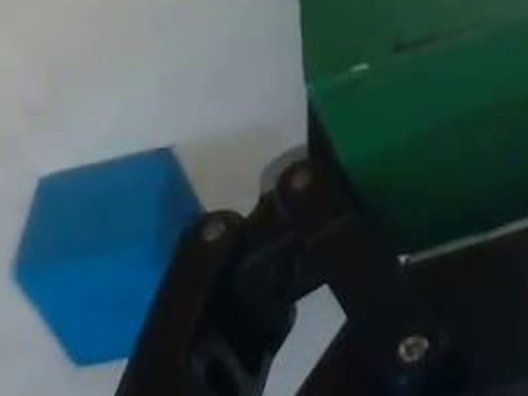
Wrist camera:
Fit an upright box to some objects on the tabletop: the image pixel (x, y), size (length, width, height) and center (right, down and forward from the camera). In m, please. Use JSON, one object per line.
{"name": "blue cube", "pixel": [95, 249], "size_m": [0.051, 0.045, 0.050], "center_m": [-0.046, 0.017, 0.407]}

